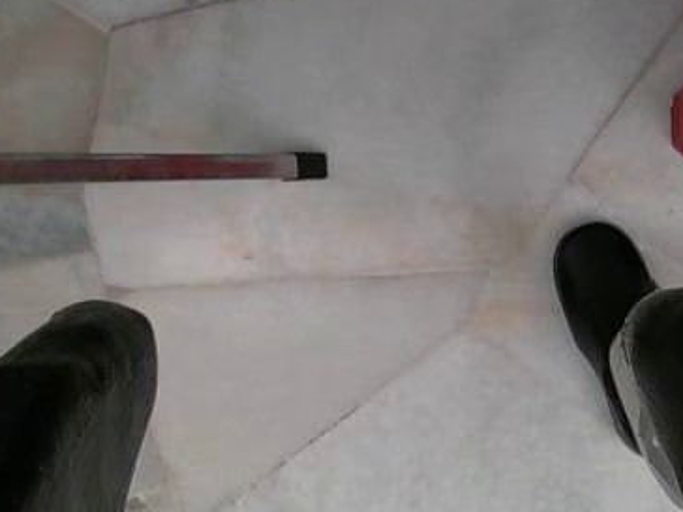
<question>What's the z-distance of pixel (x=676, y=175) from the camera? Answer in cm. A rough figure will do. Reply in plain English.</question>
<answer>Measured from the camera, pixel (x=676, y=175) is 58 centimetres away.</answer>
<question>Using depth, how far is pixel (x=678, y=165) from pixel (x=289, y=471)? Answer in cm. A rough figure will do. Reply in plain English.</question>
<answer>The 3D distance between pixel (x=678, y=165) and pixel (x=289, y=471) comes to 41 centimetres.</answer>
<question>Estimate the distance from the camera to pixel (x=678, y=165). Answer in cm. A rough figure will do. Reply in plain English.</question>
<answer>From where the picture was taken, pixel (x=678, y=165) is about 58 centimetres away.</answer>
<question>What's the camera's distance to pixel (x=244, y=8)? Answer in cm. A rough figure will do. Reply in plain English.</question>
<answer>Judging by eye, pixel (x=244, y=8) is 64 centimetres from the camera.</answer>
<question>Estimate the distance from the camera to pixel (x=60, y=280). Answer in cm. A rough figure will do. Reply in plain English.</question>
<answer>The camera is separated from pixel (x=60, y=280) by 70 centimetres.</answer>
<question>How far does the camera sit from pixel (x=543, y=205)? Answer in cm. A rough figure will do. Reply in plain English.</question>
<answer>Along the camera's viewing axis, pixel (x=543, y=205) is 61 centimetres out.</answer>
